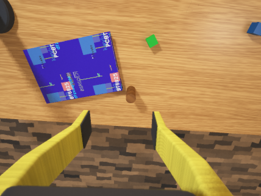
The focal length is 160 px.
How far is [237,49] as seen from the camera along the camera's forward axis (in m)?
0.383

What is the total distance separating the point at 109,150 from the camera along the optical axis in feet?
4.333

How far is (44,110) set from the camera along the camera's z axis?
46.2cm

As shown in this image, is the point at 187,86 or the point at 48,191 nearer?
the point at 48,191

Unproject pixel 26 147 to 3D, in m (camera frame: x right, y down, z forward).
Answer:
(-0.867, 0.416, 1.323)

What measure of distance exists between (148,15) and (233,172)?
158.2 centimetres

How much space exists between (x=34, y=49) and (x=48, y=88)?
0.327ft

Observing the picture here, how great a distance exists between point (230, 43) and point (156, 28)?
18.0 cm

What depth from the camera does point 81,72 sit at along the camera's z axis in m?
0.391

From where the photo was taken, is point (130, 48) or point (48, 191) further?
point (130, 48)

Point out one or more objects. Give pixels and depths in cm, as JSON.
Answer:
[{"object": "cylinder", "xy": [130, 95], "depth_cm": 37.5}, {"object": "book", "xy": [75, 67], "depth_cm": 38.6}, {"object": "cube", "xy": [257, 28], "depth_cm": 34.4}, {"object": "block", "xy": [151, 41], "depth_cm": 35.9}]

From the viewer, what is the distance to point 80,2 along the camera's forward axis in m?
0.347

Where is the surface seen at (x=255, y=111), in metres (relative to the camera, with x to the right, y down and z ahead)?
(0.349, 0.039, 0.452)

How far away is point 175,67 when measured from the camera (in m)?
0.404

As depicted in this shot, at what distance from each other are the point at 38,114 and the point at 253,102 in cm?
60.6

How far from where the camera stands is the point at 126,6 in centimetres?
35.0

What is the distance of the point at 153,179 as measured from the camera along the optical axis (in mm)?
1446

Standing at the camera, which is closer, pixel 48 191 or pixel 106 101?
pixel 48 191
